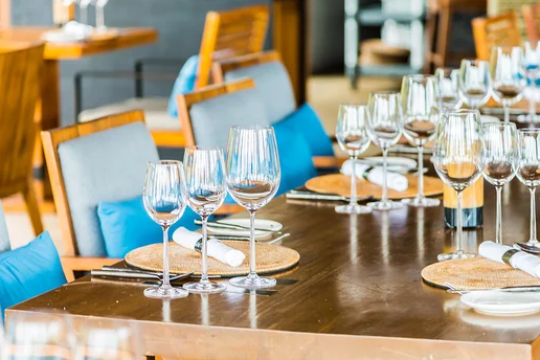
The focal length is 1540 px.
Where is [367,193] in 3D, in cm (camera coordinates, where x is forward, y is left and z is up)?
(344, -22, -3)

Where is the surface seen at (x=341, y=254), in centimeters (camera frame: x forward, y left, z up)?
(274, -13, -13)

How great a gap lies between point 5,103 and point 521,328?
11.6 feet

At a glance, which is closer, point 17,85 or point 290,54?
point 17,85

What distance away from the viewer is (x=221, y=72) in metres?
4.92

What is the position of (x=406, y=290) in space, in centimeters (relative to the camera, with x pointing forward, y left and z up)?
(242, -21, -17)

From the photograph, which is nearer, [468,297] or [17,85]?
[468,297]

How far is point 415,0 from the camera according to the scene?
13.1 m

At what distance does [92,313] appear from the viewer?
2.32 m

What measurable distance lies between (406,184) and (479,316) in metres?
1.22

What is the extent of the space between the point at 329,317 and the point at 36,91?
3616 mm

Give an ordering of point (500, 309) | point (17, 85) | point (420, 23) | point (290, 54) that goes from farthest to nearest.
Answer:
point (420, 23) > point (290, 54) > point (17, 85) > point (500, 309)

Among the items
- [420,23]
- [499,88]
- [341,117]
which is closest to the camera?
[341,117]

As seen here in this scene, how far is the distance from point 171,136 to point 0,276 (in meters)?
4.01

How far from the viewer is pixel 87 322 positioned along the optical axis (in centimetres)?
228

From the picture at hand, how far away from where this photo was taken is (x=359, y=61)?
1345 centimetres

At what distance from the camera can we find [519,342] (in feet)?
6.78

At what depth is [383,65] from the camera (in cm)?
1323

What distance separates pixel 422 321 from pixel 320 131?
2961mm

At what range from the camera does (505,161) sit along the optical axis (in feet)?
8.94

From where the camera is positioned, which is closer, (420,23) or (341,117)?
(341,117)

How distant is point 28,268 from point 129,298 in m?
0.57

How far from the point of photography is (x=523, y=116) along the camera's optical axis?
16.3ft
